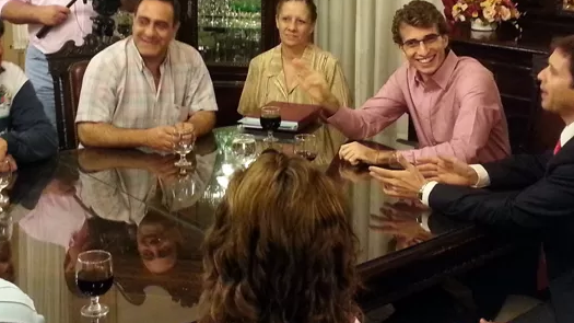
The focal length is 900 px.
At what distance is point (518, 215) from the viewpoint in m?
2.15

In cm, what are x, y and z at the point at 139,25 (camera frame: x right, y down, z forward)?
(-49, -45, 298)

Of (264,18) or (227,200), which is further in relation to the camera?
(264,18)

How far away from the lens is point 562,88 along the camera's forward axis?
2287 mm

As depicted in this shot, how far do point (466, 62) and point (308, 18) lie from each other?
0.71 metres

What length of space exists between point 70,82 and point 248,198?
6.52ft

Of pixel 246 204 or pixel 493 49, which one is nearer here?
pixel 246 204

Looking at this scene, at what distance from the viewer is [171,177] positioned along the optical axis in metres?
2.47

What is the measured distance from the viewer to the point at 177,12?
3087mm

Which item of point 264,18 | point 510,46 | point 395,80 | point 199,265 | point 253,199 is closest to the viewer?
point 253,199

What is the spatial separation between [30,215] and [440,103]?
4.66 feet

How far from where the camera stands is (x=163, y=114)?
3.09 m

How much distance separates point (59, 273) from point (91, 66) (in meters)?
1.28

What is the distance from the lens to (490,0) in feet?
12.8

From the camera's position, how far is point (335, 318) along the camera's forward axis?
1245 mm

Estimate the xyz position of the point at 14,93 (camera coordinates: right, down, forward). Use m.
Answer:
(-0.81, -0.20, 2.65)

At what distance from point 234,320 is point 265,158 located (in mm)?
229

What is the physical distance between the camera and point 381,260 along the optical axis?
6.32ft

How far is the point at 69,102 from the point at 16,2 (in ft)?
3.17

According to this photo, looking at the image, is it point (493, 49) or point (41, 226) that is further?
point (493, 49)

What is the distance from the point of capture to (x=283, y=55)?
11.4ft

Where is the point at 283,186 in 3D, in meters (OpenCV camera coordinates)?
(0.00, 0.03, 1.21)

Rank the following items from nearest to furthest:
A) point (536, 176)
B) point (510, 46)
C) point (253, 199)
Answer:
point (253, 199)
point (536, 176)
point (510, 46)
